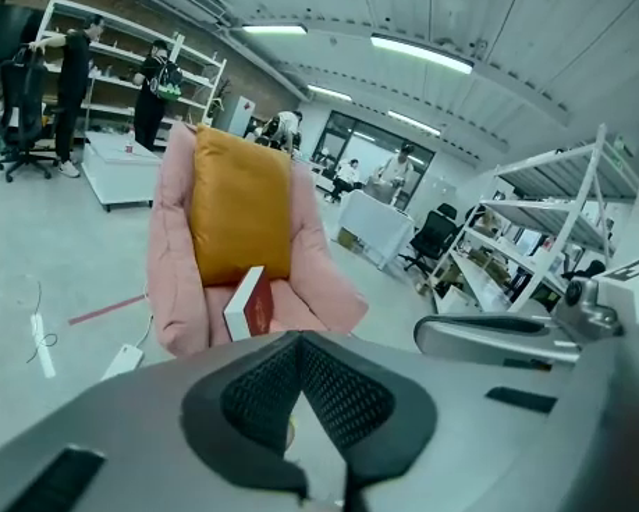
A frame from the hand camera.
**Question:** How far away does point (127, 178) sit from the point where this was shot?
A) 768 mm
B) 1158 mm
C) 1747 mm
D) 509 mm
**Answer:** B

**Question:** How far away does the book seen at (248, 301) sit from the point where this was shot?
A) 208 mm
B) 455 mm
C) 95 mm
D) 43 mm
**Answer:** B

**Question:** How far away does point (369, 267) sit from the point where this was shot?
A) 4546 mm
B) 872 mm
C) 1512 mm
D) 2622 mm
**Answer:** D

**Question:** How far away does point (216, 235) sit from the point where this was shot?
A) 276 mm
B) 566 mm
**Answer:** B

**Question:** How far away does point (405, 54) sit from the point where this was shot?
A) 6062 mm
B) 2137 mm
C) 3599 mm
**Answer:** B

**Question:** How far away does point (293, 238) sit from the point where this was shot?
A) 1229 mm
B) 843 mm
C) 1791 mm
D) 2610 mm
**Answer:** B

